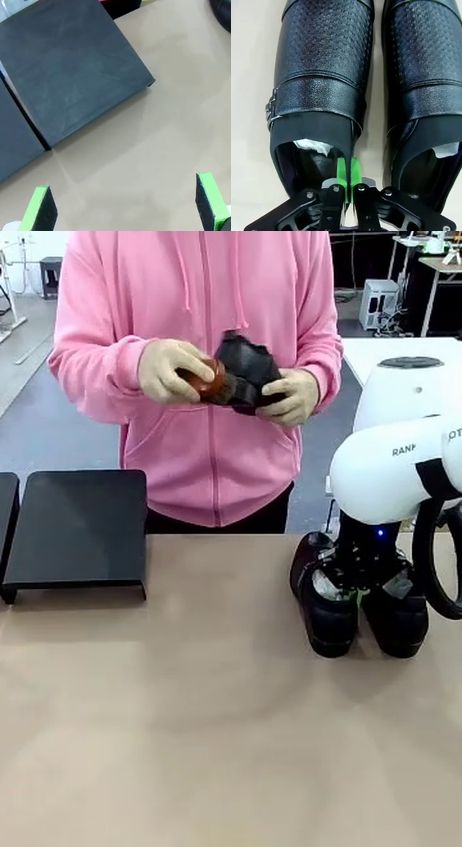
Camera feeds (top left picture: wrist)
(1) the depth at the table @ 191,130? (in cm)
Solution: 47.9 centimeters.
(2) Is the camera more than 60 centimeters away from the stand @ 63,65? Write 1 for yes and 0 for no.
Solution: 0
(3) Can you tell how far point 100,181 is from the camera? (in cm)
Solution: 45.4 centimeters.
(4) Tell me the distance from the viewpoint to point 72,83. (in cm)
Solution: 43.8 centimeters.
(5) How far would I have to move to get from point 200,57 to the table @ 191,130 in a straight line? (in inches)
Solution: 6.7 inches.
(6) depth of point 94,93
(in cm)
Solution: 43.8 centimeters.
